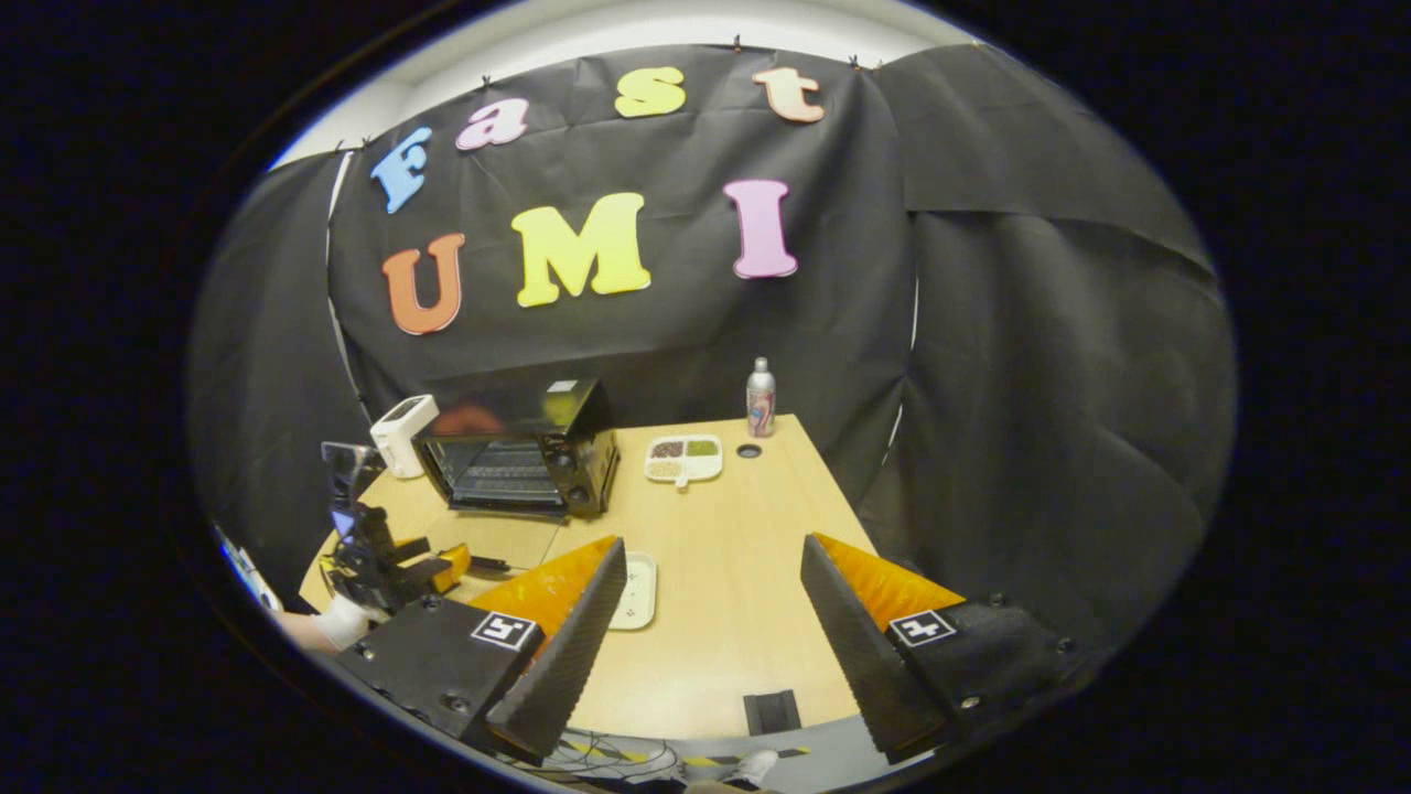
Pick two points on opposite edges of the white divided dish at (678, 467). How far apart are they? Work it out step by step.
Actual span ≈ 15.8 cm
Edge pixels: (644, 462), (722, 462)
Span in pixels = 722 - 644 = 78 px
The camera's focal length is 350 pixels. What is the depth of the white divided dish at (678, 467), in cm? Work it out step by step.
Depth = focal length · actual span / span in pixels = 350 · 15.8 / 78 = 70.9 cm
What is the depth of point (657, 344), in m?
0.891
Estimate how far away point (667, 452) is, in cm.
72.9
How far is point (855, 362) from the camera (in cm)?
92.9
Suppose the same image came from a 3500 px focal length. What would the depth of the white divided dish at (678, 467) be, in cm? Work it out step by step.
Depth = focal length · actual span / span in pixels = 3500 · 15.8 / 78 = 709.0 cm
